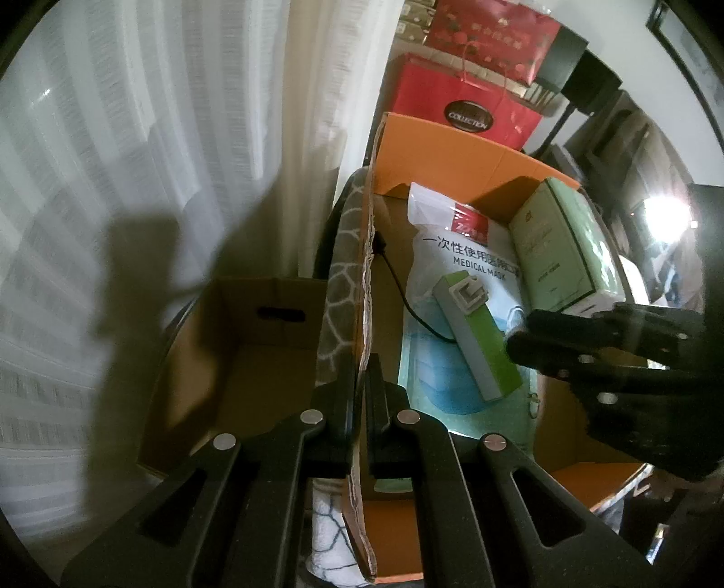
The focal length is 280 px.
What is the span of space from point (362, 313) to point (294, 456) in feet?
0.236

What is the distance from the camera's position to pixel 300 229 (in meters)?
0.373

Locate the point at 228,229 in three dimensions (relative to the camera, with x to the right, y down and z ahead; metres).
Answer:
(-0.178, -0.076, 0.336)

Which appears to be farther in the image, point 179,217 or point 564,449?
point 179,217

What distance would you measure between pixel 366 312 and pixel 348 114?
0.689 feet

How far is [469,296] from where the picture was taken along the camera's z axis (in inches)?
7.35

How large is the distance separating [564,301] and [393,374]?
0.154 meters

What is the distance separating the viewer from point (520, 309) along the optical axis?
0.749 ft

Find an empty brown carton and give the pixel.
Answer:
(254, 362)

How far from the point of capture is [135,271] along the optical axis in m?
0.224

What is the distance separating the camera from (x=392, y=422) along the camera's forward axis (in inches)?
3.17

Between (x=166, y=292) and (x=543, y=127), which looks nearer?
(x=166, y=292)

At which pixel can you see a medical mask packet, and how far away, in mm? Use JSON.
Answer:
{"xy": [457, 253], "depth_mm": 233}

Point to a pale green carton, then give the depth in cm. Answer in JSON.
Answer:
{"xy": [561, 244], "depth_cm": 19.6}

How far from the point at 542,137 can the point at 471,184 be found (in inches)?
38.77

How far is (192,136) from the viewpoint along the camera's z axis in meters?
0.202

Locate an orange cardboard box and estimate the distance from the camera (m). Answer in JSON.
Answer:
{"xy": [453, 149], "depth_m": 0.226}

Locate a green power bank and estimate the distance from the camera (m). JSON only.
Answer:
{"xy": [480, 344], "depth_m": 0.178}

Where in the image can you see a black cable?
(398, 281)

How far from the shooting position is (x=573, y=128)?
792 mm

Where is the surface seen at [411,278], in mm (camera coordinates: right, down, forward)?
(37, -6, 217)

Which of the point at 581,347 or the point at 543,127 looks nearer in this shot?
the point at 581,347

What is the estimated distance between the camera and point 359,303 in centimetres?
12.8
